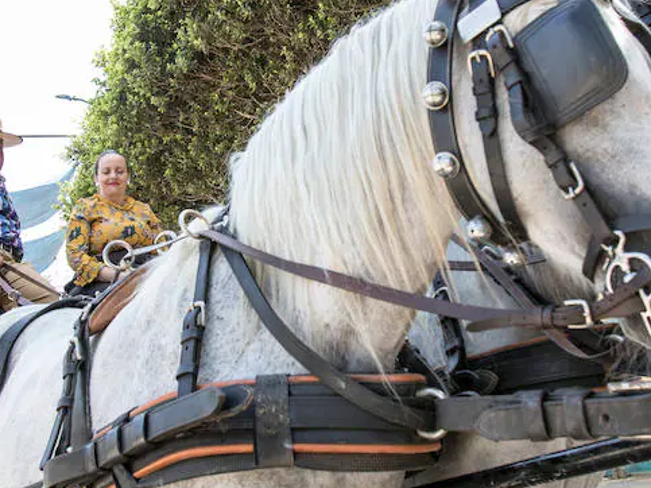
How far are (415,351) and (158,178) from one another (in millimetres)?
7618

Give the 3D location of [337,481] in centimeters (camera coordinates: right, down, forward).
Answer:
(3, 54, 204)

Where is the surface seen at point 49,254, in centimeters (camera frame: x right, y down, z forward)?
(-478, 17, 1521)

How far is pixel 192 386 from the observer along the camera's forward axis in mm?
2107

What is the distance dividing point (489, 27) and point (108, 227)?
281cm

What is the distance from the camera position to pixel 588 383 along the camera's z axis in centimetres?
273

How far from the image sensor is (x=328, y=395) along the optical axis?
2.03m

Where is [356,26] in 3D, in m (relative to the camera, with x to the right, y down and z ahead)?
(0.08, -0.57, 2.32)

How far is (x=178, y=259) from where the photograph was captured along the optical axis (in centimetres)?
251

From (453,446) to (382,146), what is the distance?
3.21 feet

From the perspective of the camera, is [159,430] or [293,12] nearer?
[159,430]

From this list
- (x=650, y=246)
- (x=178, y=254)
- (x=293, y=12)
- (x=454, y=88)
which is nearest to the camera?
(x=650, y=246)

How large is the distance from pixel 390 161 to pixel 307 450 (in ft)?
2.21

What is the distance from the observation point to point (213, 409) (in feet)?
6.43

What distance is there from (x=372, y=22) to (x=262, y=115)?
614 centimetres

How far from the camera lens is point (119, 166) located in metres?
4.54

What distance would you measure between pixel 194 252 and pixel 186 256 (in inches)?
1.2

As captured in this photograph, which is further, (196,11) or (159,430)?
(196,11)

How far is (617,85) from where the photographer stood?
67.4 inches

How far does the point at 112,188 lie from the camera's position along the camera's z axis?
14.8 ft

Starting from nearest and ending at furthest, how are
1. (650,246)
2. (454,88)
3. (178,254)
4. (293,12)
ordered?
(650,246) < (454,88) < (178,254) < (293,12)

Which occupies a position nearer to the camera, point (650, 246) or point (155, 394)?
point (650, 246)

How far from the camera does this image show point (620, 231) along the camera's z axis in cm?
165
